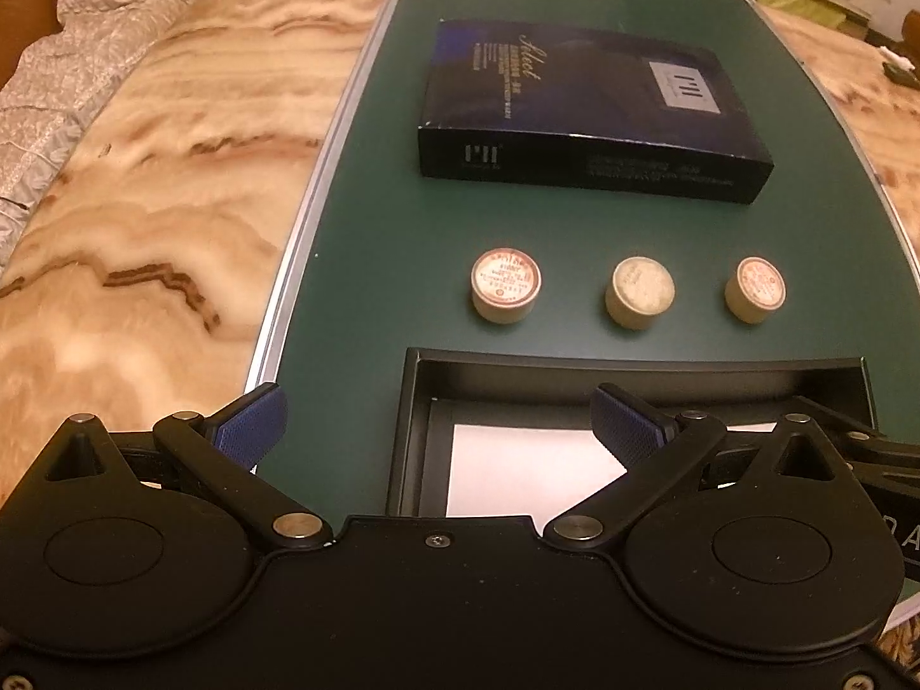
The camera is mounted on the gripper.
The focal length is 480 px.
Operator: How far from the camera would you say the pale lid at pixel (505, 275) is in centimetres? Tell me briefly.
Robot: It's about 28.6 centimetres away.
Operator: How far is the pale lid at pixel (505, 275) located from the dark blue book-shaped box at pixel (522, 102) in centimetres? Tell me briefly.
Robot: It's about 13.8 centimetres.
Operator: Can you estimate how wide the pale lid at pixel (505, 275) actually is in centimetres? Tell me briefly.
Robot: Close to 4.2 centimetres.
